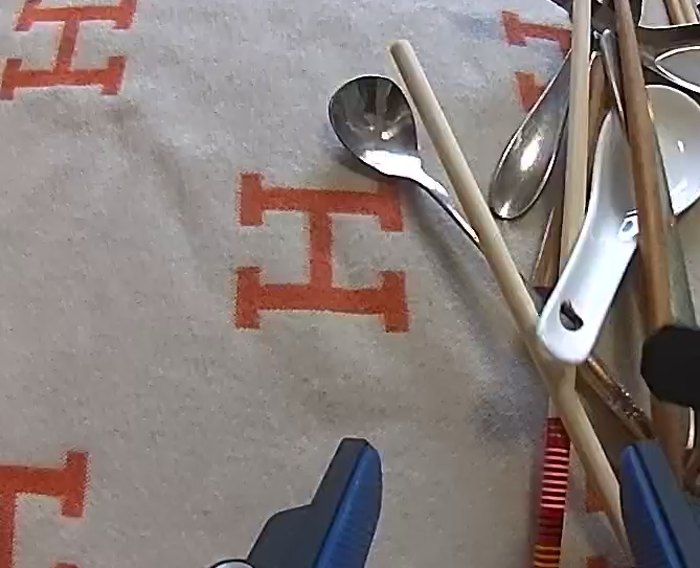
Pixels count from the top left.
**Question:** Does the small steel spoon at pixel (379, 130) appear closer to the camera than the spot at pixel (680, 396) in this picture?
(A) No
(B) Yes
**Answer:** A

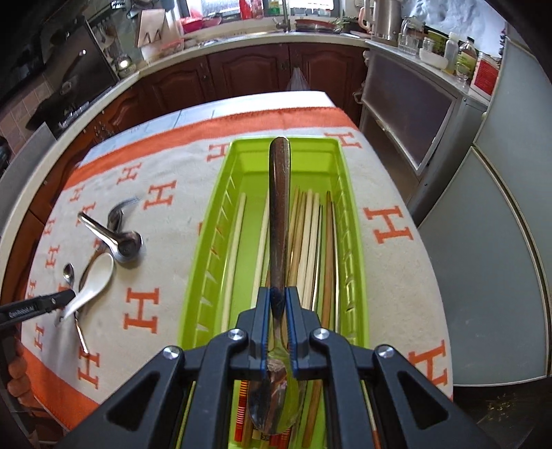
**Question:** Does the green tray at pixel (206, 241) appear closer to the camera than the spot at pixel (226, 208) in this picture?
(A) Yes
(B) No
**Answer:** A

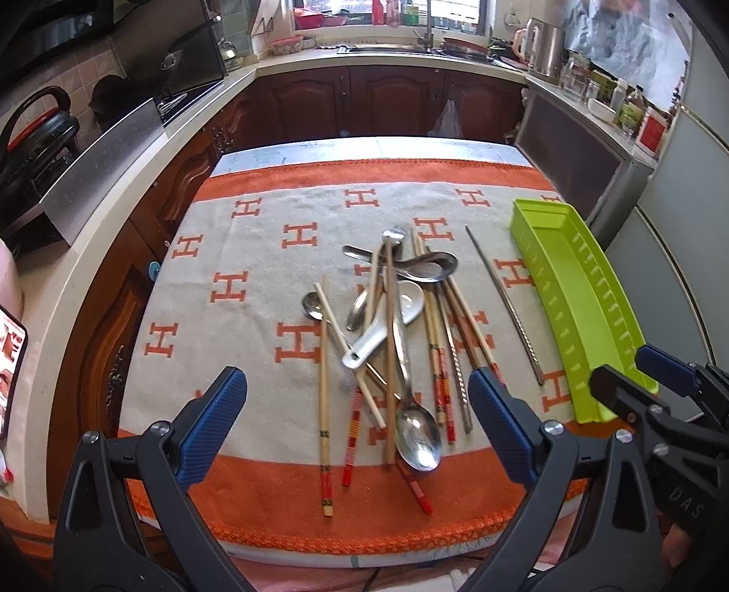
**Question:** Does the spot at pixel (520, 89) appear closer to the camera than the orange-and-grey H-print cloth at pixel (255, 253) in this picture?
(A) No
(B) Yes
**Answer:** A

